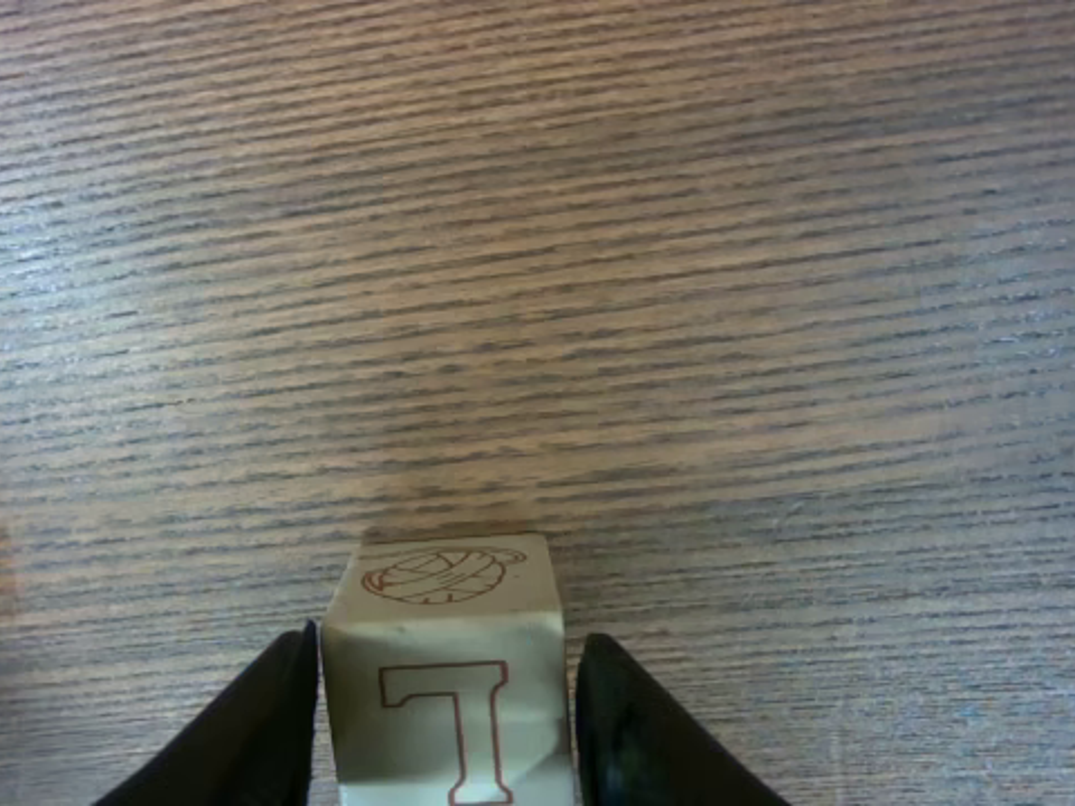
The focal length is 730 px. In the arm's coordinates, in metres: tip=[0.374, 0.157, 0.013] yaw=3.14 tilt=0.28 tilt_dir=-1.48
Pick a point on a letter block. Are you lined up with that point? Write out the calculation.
Letter block: at (442, 636)
Spot straight below the gripper: (446, 667)
Error right in the picture ≈ -0.001 m
Error up in the picture ≈ 0.008 m
Picture right, in the arm's axes = (cos(yaw), sin(yaw)) = (cos(3.14), sin(3.14)) = (-1.000, 0.002)
Picture up, in the arm's axes = (-sin(yaw), cos(yaw)) = (-0.002, -1.000)
Move = error right × picture right + error up × picture up = -0.001 × (-1.000, 0.002) + 0.008 × (-0.002, -1.000) = (0.001, -0.008) m
New position = tip + move = (0.374, 0.157) + (0.001, -0.008) = (0.375, 0.149) m
Length of the move = √(0.001² + (-0.008)²) = 0.008 m
Lined up (within 0.02 m)? 0.008 < 0.02, so yes
